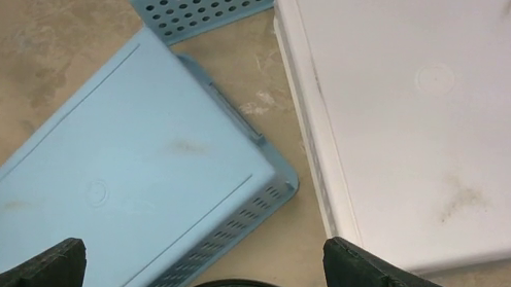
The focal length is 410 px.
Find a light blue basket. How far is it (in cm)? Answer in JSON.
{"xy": [148, 169], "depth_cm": 35.3}
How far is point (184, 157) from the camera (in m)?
0.344
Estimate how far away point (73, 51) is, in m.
0.493
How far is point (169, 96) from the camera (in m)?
0.356
